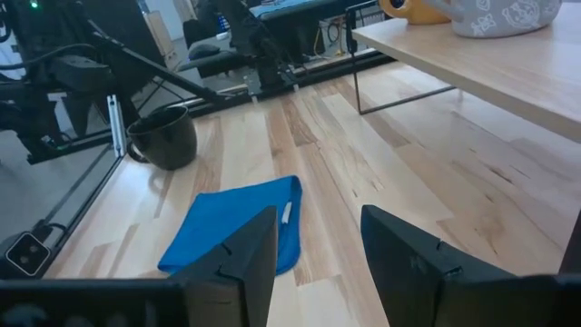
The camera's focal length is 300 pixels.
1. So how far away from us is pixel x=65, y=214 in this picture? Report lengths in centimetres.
49.0 centimetres
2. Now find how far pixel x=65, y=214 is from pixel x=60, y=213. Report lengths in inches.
0.6 inches
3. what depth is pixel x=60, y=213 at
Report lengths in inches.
19.5 inches
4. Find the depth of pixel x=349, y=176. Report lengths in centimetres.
40.1 centimetres
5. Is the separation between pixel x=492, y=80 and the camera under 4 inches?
no
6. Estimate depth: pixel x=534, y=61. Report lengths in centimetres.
22.0 centimetres
